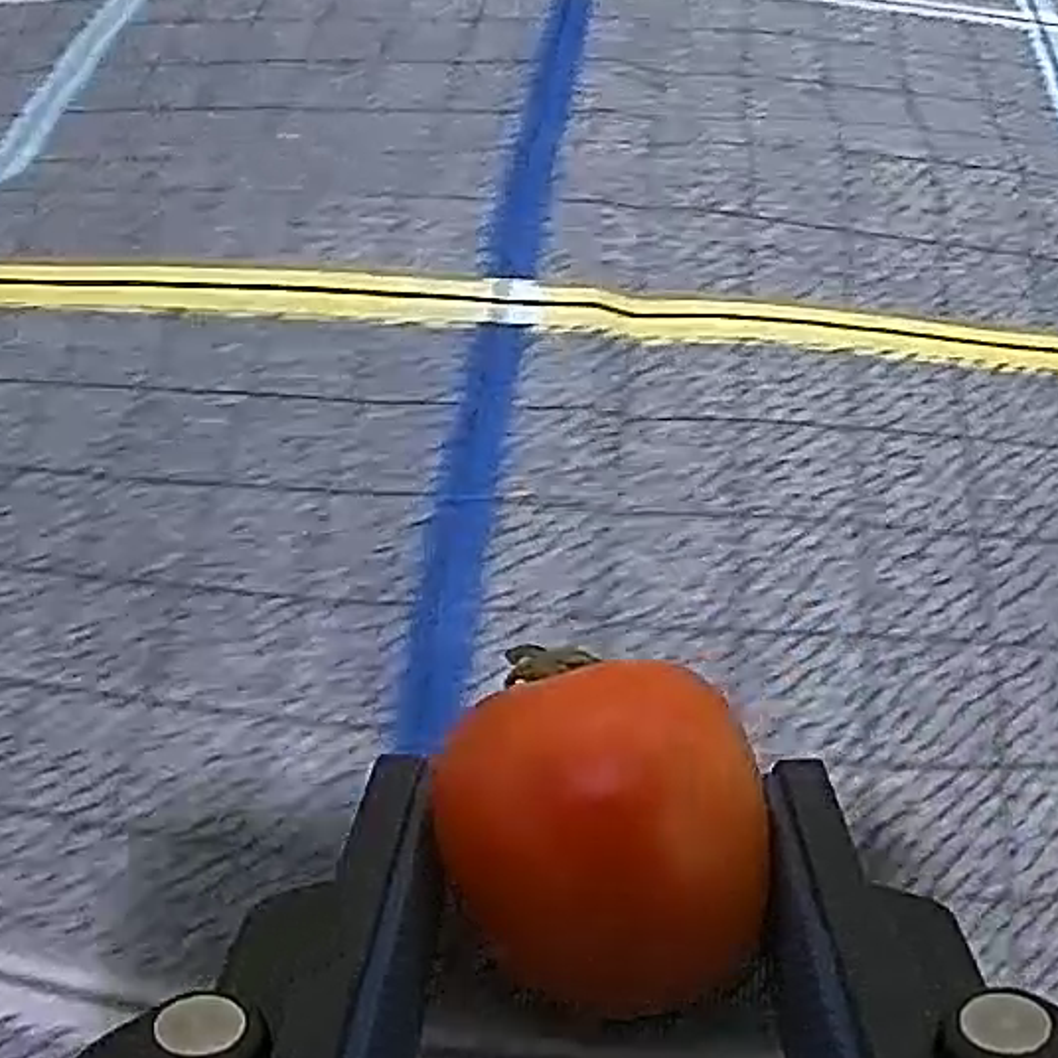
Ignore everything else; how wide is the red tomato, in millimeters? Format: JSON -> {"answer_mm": 30}
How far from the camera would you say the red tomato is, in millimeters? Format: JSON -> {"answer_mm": 99}
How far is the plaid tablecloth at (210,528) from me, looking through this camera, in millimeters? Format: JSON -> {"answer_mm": 157}
